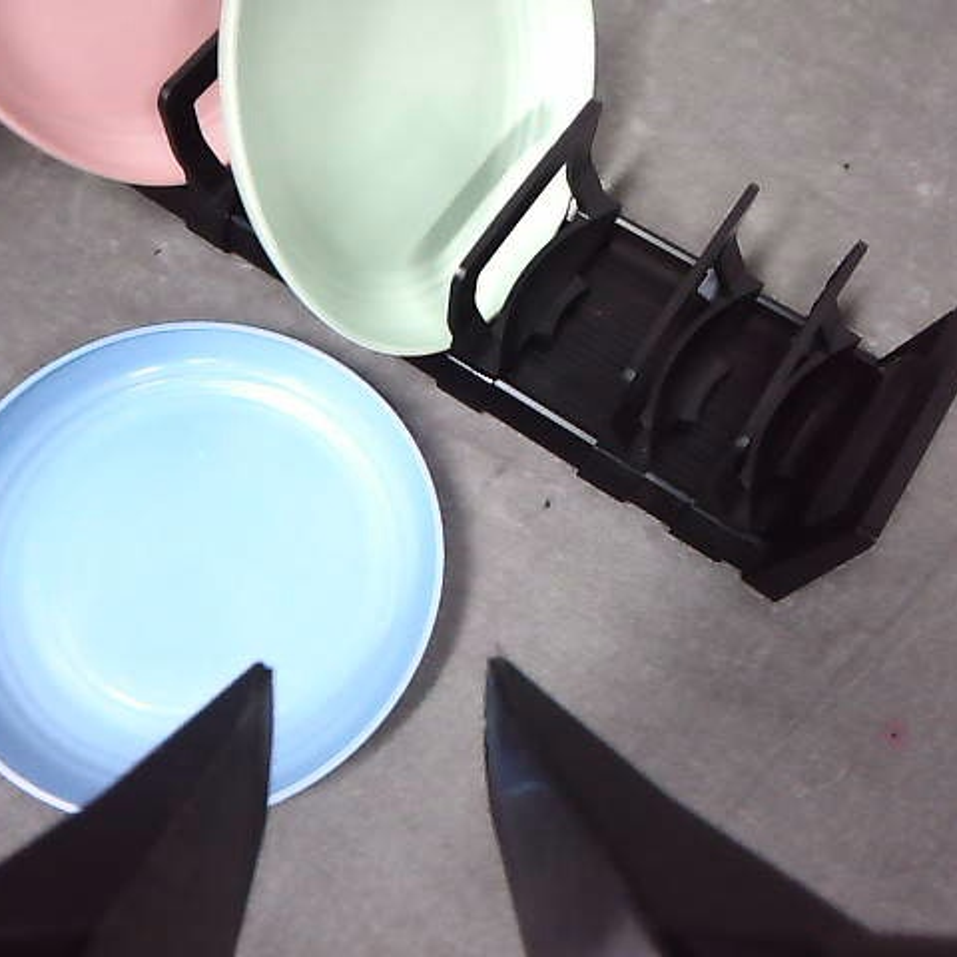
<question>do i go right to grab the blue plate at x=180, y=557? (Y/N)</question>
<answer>N.</answer>
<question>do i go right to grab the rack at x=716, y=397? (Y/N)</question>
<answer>Y.</answer>
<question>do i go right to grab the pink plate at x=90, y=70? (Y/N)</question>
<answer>N.</answer>
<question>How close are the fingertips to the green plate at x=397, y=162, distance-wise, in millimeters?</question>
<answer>The gap between the jaw tips and the green plate at x=397, y=162 is about 299 millimeters.</answer>
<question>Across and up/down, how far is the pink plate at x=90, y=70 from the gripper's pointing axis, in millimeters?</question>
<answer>To center the pink plate at x=90, y=70 on the tool axis, the gripper moves 124 millimeters left and 94 millimeters up.</answer>
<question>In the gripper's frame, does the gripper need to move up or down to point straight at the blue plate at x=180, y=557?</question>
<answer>For pointing at the blue plate at x=180, y=557, the required vertical shift in the gripper's own frame is down.</answer>
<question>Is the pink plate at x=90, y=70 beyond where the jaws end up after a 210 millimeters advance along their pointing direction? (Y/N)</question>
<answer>Y.</answer>
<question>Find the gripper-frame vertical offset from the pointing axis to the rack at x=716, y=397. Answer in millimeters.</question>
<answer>The TCP, moving up or down in the gripper's own frame to center on the rack at x=716, y=397, needs to go 40 millimeters down.</answer>
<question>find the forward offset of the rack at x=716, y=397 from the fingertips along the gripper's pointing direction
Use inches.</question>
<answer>For the fingertips to be even with the rack at x=716, y=397, the arm must advance 11 inches.</answer>
